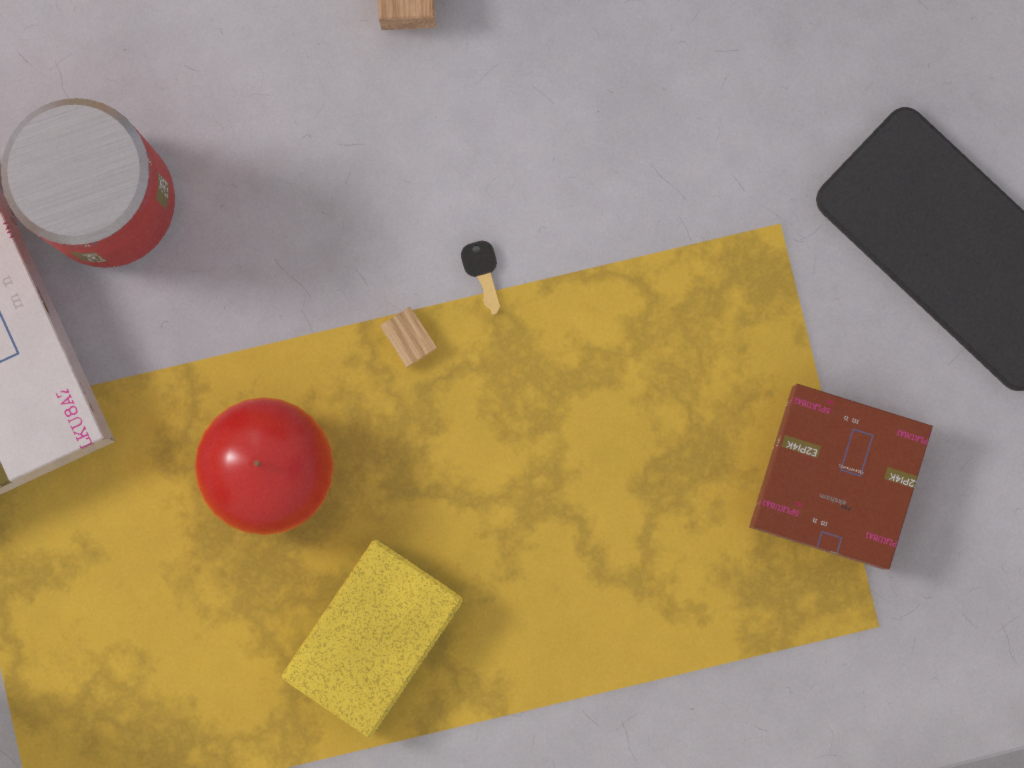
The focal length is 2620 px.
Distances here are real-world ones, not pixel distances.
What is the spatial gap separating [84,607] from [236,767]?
11.8 cm

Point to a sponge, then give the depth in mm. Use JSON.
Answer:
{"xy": [372, 638], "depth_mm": 1371}

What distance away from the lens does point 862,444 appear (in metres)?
1.378

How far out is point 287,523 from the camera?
53.37 inches

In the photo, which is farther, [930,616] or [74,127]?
[930,616]

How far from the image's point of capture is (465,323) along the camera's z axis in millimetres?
1410

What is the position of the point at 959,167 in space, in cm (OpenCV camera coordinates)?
(24.1, -11.6, 140.8)

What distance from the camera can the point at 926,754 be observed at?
1.395m

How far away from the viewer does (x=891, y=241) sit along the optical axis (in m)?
1.406

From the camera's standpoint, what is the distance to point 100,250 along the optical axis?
1339 mm

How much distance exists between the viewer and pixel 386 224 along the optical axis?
1415mm

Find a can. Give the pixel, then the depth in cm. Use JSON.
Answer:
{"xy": [87, 183], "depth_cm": 130.6}

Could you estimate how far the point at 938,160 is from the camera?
140.8 centimetres

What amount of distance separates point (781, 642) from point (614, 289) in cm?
20.9

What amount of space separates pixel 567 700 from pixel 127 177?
36.2 cm

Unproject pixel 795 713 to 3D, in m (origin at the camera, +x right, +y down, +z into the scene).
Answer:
(0.151, 0.176, 1.397)

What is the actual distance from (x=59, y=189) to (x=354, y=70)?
196 mm
